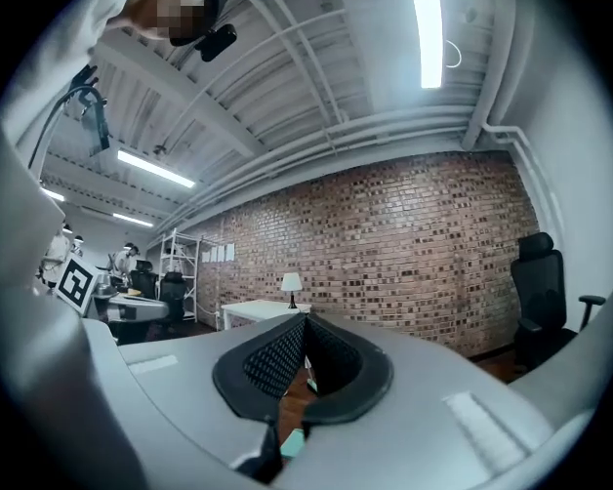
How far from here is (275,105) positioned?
136.6 cm

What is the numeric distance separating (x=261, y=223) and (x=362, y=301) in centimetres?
177.0

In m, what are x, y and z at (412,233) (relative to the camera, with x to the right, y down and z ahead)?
(1.083, -0.110, 1.309)

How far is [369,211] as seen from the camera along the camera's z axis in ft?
5.066

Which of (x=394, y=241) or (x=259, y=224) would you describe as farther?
(x=259, y=224)

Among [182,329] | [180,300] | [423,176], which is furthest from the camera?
[182,329]

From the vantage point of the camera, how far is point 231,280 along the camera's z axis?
7.500 feet

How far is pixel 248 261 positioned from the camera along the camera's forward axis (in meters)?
2.186

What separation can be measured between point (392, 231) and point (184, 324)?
3.898m

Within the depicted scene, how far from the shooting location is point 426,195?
1287 millimetres

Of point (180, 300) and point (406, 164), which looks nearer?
point (406, 164)

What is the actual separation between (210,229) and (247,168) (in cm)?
178.7

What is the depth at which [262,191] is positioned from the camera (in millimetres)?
2325

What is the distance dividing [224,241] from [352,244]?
7.395 ft

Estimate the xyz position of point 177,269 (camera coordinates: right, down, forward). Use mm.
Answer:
(-2905, 575, 2664)

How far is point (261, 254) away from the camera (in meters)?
2.096

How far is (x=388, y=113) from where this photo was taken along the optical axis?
107.4 cm
